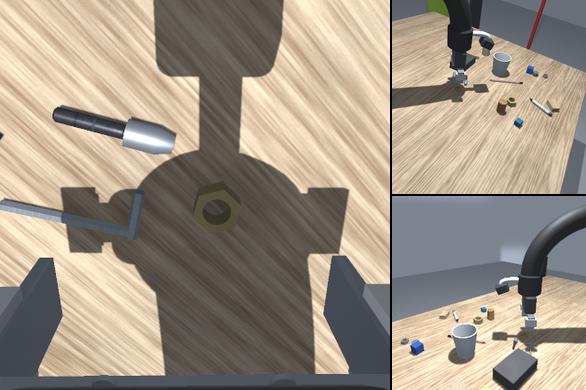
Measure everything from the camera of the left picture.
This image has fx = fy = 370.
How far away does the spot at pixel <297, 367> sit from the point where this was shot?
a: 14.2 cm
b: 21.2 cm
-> b
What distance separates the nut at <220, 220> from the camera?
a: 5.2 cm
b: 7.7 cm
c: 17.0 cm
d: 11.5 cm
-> c
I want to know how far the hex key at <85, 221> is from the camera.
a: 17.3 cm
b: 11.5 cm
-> a
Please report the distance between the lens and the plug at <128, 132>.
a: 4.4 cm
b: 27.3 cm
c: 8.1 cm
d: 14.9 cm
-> d
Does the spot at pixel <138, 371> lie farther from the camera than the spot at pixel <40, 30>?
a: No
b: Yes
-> b
